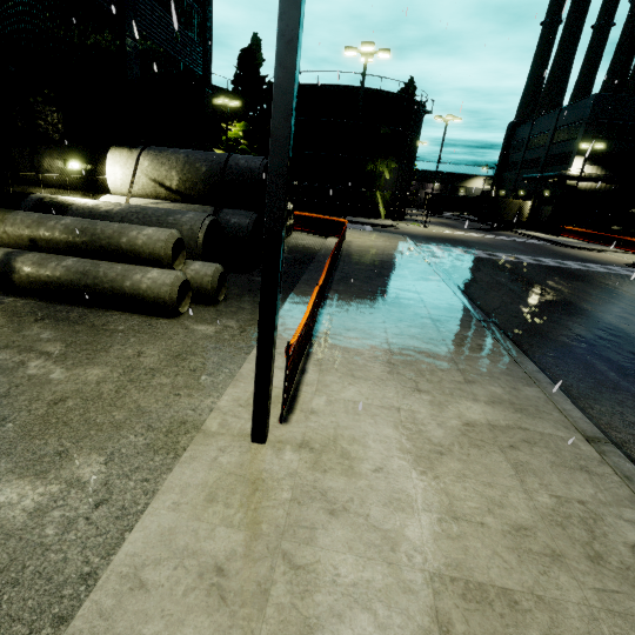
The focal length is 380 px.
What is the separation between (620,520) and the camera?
13.1 feet

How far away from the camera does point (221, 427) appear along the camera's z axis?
4.52 m

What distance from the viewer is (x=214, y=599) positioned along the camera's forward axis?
2643 mm

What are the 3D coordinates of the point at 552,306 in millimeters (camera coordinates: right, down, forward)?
(8127, -354, 13677)

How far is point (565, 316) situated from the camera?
41.0ft

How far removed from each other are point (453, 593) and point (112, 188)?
14992 millimetres

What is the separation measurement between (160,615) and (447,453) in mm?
3450

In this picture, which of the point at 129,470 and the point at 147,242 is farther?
the point at 147,242

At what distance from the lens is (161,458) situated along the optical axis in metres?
4.09

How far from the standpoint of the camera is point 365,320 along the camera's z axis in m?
9.03

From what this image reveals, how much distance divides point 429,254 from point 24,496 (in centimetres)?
2191

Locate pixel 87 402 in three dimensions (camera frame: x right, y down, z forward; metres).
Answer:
(-3.11, 1.16, 4.86)

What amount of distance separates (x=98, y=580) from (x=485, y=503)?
11.9ft

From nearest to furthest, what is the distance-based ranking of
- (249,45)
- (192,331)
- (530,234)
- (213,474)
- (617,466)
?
(213,474) < (617,466) < (192,331) < (249,45) < (530,234)

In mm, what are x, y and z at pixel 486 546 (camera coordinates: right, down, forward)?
(1514, 2074, 3434)

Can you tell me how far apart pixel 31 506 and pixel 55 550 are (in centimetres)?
63

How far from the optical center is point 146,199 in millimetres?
13089

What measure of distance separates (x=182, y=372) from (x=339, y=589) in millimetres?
4077

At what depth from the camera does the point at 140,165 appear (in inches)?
506

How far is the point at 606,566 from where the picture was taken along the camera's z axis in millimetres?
3421

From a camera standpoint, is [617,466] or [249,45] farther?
[249,45]

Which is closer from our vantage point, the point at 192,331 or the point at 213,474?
the point at 213,474

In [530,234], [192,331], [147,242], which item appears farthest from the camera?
[530,234]
